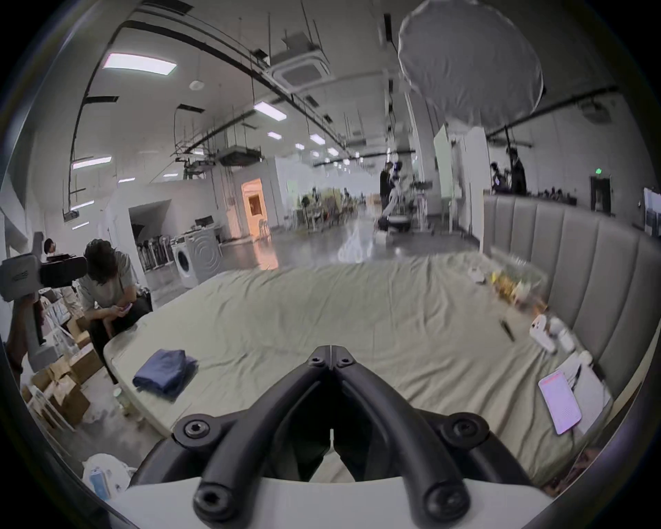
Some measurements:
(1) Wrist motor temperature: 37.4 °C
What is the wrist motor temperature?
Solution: 37.4 °C
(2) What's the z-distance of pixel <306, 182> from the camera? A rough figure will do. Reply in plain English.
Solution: 7.5 m or so.
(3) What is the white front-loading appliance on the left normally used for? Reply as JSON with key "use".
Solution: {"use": "washing clothes"}
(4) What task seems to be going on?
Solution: Possibly folding or tidying clothes
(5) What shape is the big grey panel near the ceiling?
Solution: Roughly round
